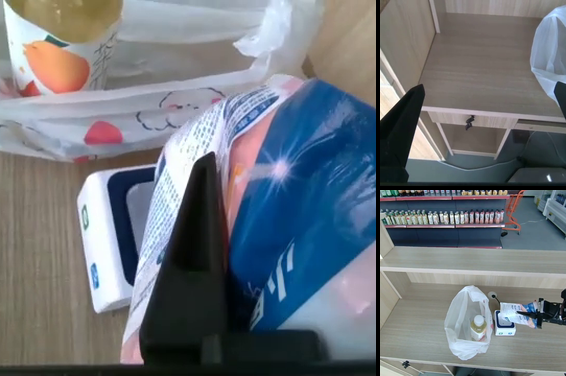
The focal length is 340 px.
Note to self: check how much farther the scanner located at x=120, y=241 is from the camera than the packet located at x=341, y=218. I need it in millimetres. Roughly 163 millimeters
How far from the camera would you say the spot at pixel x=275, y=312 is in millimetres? Roughly 74 millimeters
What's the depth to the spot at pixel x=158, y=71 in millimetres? Roughly 353 millimeters
